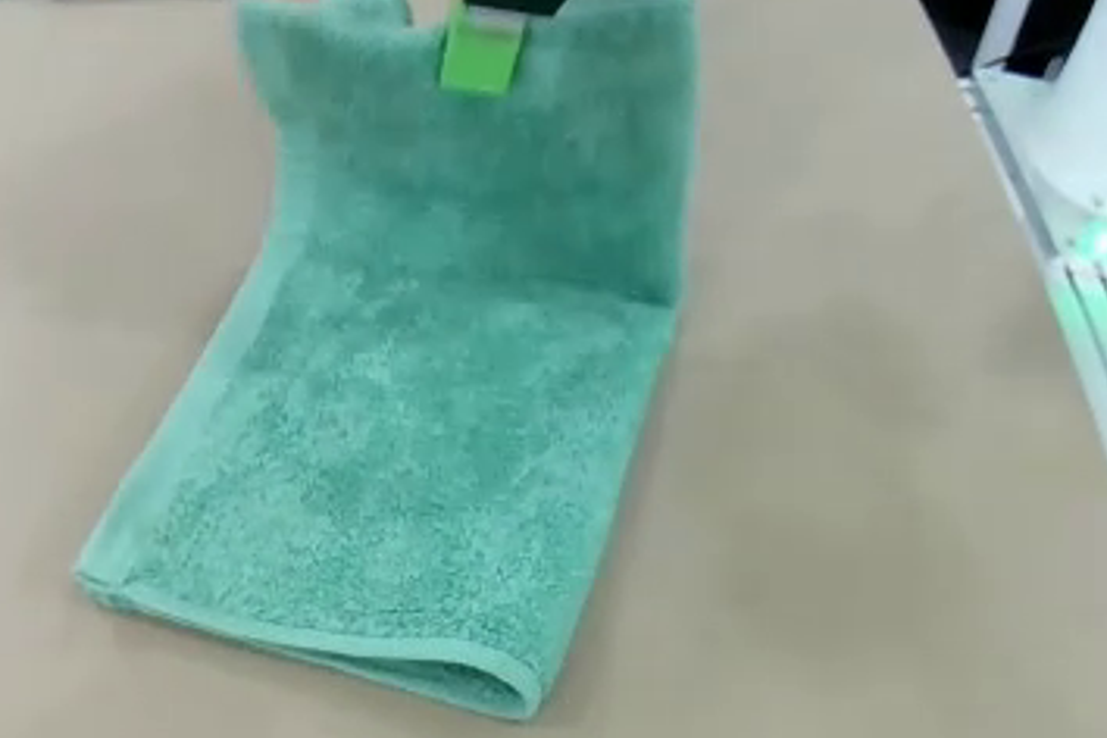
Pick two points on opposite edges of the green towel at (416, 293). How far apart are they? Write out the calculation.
Actual size ≈ 17.2 cm
Edge pixels: (260, 248), (662, 366)
Size in pixels = sqrt((662 - 260)^2 + (366 - 248)^2) = 419 px
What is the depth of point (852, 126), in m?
0.563
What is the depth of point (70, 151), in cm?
50.8
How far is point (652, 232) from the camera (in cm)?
42.5
